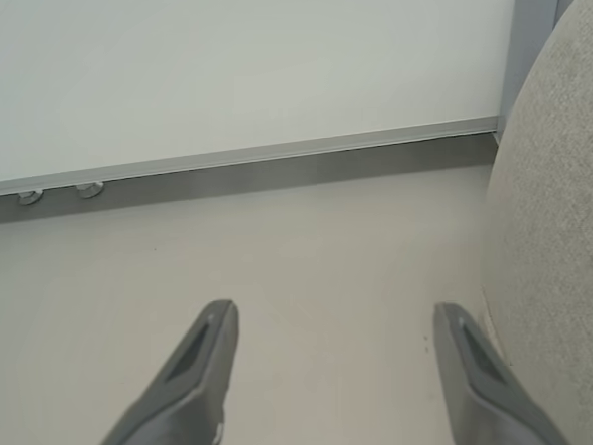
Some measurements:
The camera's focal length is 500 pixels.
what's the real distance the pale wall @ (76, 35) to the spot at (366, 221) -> Close to 14.3 inches.
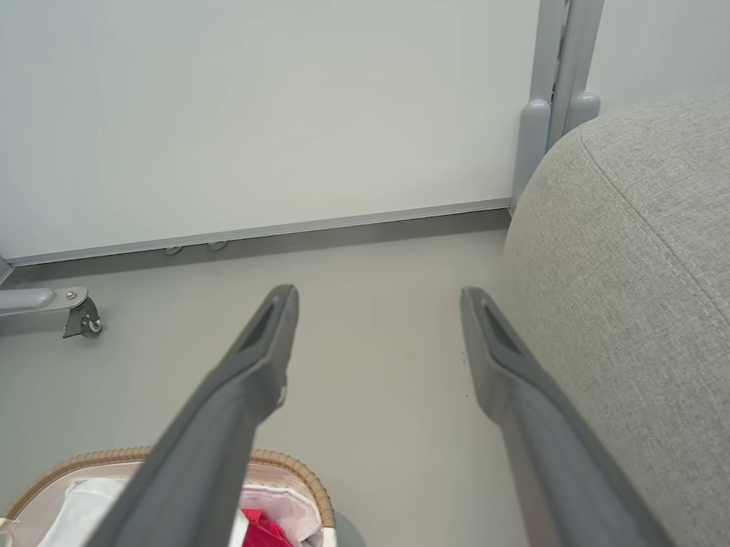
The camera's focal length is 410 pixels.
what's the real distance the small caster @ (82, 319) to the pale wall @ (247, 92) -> Close to 17.7 inches.
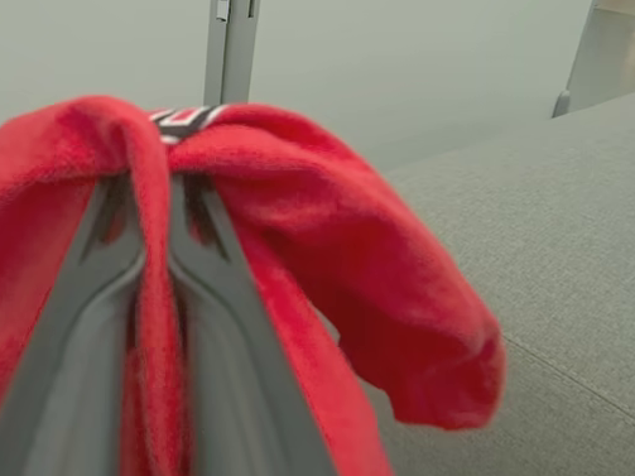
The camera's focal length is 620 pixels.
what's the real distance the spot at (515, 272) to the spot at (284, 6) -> Close to 18.0 inches.
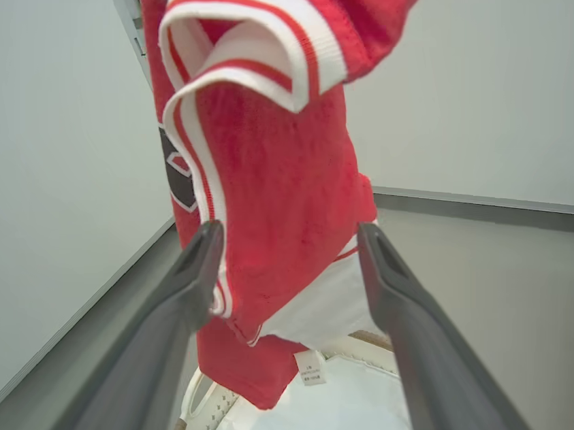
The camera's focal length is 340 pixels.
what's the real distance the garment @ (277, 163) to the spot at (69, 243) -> Close to 24.1 inches.
